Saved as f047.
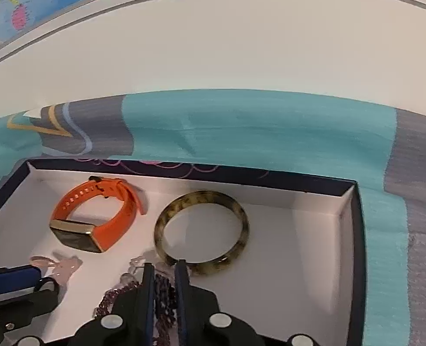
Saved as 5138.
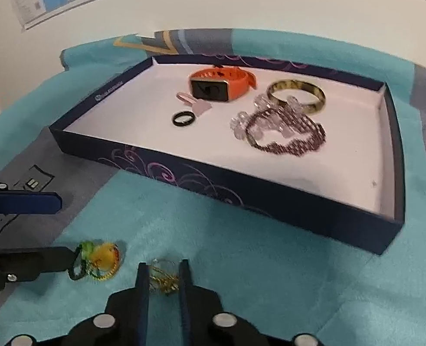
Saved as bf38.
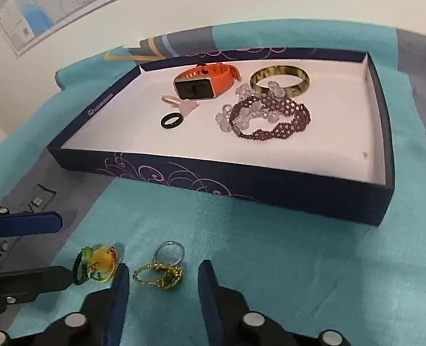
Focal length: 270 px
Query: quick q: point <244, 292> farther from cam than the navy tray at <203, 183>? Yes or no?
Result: No.
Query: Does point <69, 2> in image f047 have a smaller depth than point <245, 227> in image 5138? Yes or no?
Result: No.
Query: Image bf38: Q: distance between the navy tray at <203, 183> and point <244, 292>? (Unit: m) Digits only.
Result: 0.074
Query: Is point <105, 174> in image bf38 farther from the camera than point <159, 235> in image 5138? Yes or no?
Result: Yes.
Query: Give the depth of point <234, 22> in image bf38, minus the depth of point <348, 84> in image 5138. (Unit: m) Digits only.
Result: 0.097
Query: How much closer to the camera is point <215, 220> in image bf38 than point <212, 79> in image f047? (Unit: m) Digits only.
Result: 0.069
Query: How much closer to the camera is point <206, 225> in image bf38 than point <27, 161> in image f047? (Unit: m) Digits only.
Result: 0.071
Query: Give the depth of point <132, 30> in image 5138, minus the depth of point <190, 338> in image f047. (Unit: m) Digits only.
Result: 0.372
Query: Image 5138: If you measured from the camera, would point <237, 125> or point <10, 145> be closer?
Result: point <237, 125>
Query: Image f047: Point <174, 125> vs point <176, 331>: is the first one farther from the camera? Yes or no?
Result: Yes.
